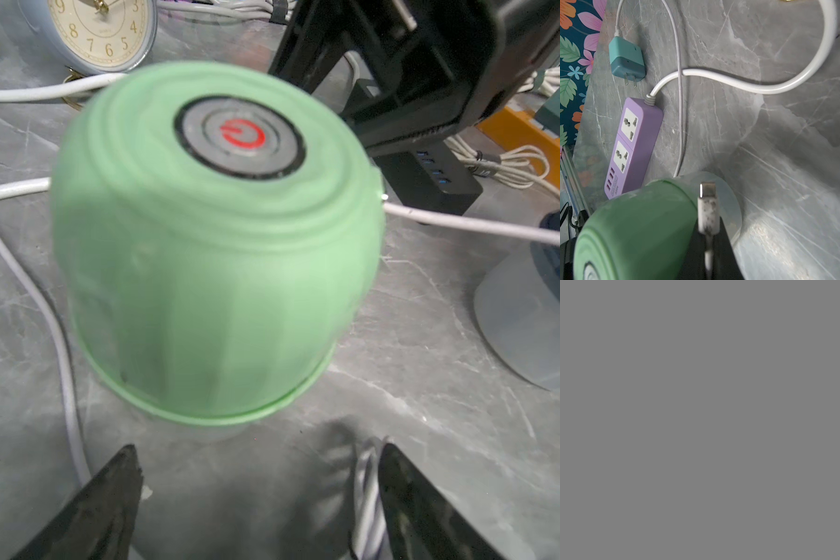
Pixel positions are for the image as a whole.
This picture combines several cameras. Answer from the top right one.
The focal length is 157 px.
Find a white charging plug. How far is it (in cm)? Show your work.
Position in the image: (707, 201)
Opposite edges: (698, 230), (719, 230)
Size in pixels = 719 - 698 = 21 px
Actual size: about 1.0 cm
Distance from the camera = focal length * actual size / size in pixels = 157 * 1.0 / 21 = 7.5 cm
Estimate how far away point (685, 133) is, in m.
0.196
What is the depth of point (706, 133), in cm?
17.8
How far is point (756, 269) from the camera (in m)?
0.146
